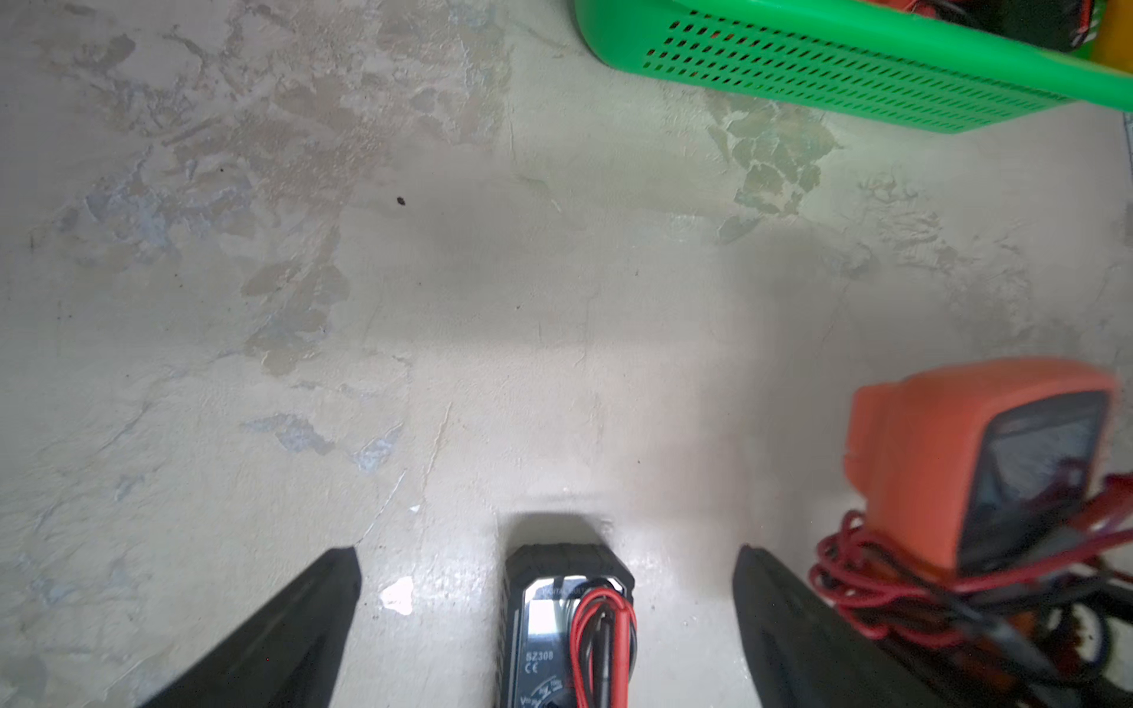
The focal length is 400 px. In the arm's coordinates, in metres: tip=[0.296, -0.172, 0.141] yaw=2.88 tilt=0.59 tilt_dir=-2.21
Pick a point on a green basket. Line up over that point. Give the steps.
Green basket: at (828, 60)
Spot straight below the gripper: (497, 462)
Error right in the image ≈ 0.159 m
Error up in the image ≈ 0.193 m
Image right, in the arm's axes = (cos(yaw), sin(yaw)) = (cos(2.88), sin(2.88)) = (-0.966, 0.259)
Image up, in the arm's axes = (-sin(yaw), cos(yaw)) = (-0.259, -0.966)
Move = error right × image right + error up × image up = 0.159 × (-0.966, 0.259) + 0.193 × (-0.259, -0.966) = (-0.204, -0.145) m
New position = tip + move = (0.296, -0.172) + (-0.204, -0.145) = (0.092, -0.317) m
Distance to move = √((-0.204)² + (-0.145)²) = 0.250 m
Lined up already (within 0.02 m)? 0.250 ≥ 0.02, so no
